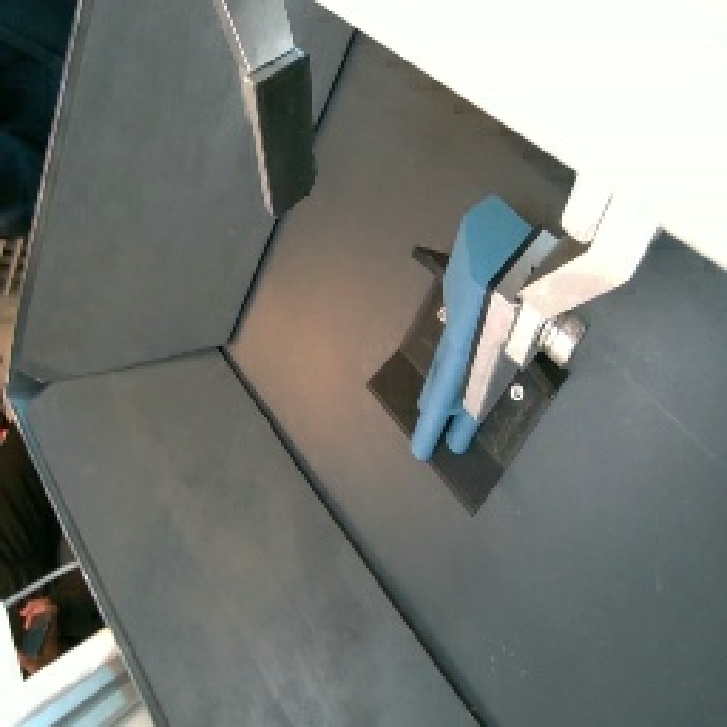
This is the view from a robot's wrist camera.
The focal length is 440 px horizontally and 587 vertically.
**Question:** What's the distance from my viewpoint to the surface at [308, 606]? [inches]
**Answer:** 16.5 inches

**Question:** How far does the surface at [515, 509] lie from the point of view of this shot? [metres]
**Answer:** 0.365 metres

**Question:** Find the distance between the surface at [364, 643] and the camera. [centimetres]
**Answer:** 40.7 centimetres

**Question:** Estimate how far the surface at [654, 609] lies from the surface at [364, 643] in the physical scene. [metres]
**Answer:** 0.234 metres

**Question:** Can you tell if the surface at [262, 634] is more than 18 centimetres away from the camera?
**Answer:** Yes

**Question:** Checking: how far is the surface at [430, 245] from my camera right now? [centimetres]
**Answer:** 38.6 centimetres

